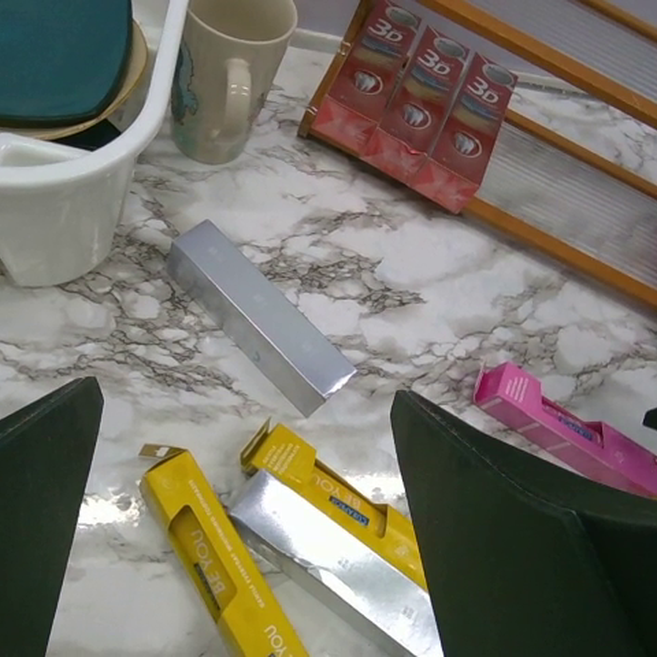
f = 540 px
1. Which border of the image, left or right, is farther from the pink box at (593, 448)?
Left
2. If the image centre were the origin and the x-axis pointed right, would the pink box at (593, 448)'s x value be negative or positive?
Positive
3. Would tapping the red carton at (449, 177) from the left move it closer to the middle of the image?
No
